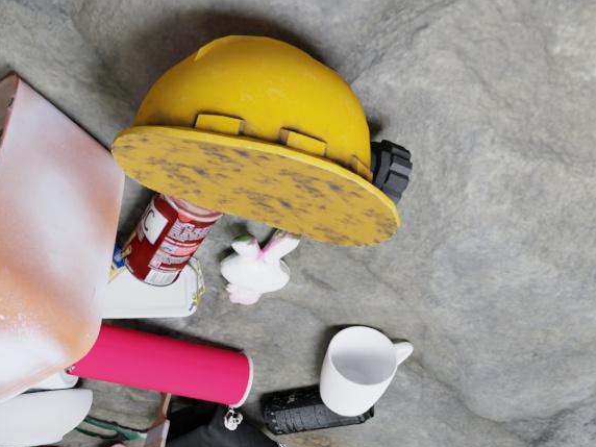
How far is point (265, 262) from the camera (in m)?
1.021
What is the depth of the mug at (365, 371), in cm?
114.0
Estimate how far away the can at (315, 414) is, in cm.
122.6
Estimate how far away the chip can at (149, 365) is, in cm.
114.5
